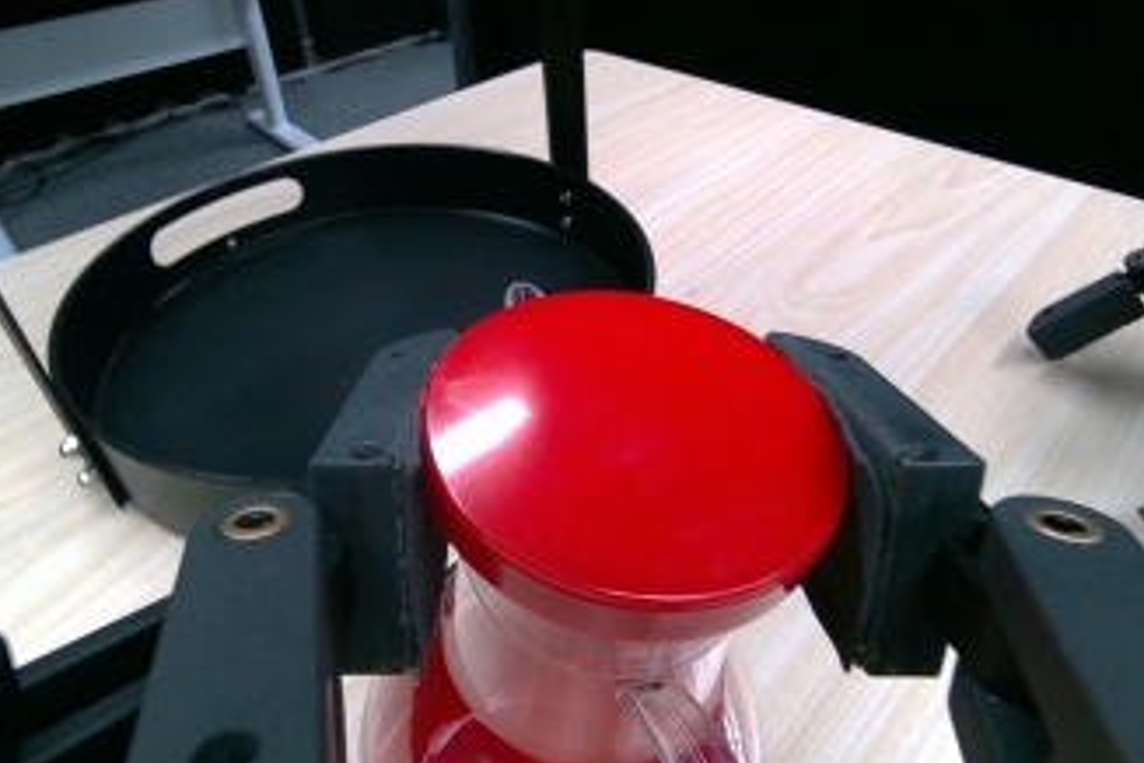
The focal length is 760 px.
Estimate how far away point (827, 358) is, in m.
0.100
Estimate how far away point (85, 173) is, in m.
1.945
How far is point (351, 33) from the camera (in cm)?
249.1
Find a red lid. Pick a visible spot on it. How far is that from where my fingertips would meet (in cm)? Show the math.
Where the fingertips would meet: at (610, 407), depth ≈ 11.4 cm
Red lid: at (634, 446), depth ≈ 8.0 cm
Forward = object depth - fingertip depth = 8.0 - 11.4 = -3.4 cm
Right of the fingertips ≈ 0.0 cm
Down from the fingertips ≈ 0.2 cm
Straight-line distance = √(forward² + right² + down²) = √((-3.4)² + 0.0² + 0.2²) = 3.4 cm
